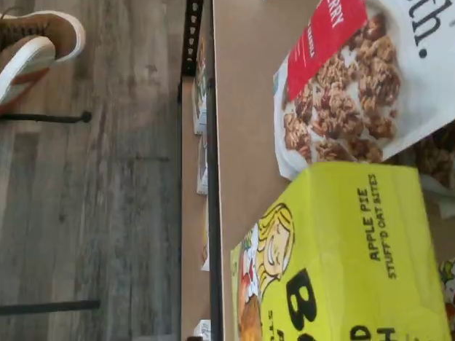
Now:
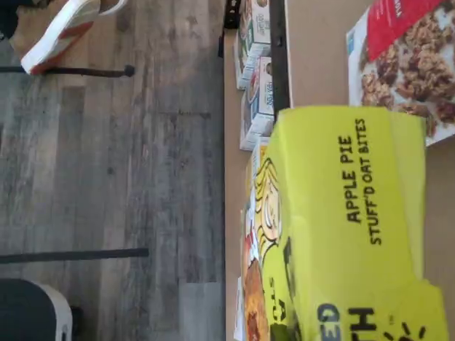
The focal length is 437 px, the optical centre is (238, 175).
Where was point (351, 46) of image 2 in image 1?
[276, 87]
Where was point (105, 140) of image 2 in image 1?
[57, 186]
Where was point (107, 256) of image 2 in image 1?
[55, 310]
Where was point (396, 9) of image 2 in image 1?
[310, 50]
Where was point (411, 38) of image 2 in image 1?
[322, 77]
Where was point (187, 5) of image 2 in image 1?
[146, 54]
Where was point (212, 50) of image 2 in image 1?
[172, 96]
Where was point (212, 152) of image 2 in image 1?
[170, 197]
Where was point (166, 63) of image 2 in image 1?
[124, 108]
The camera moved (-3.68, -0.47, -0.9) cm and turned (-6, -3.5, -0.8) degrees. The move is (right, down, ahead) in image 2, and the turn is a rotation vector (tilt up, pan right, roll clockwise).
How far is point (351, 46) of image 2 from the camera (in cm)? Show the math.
In image 1: (276, 87)
Lens distortion: small
Without the rotation = (276, 87) rotated by (6, 3.5, 0.8) degrees = (306, 38)
Parallax in x = 306 - 351 = -45 px
Pixels from centre = 306 - 238 = 68 px
Depth = (focal length · move right - pixels from centre · move ahead) / parallax = (437 · (-3.68) - 68 · (-0.9)) / (-45) = (-1608.16 - (-61.2)) / (-45) = -1546.96 / (-45) = 34.4 cm
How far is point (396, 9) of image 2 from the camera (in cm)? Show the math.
In image 1: (310, 50)
Lens distortion: small
Without the rotation = (310, 50) rotated by (6, 3.5, 0.8) degrees = (343, -2)
Parallax in x = 343 - 396 = -53 px
Pixels from centre = 343 - 238 = 105 px
Depth = (focal length · move right - pixels from centre · move ahead) / parallax = (437 · (-3.68) - 105 · (-0.9)) / (-53) = (-1608.16 - (-94.5)) / (-53) = -1513.66 / (-53) = 28.6 cm
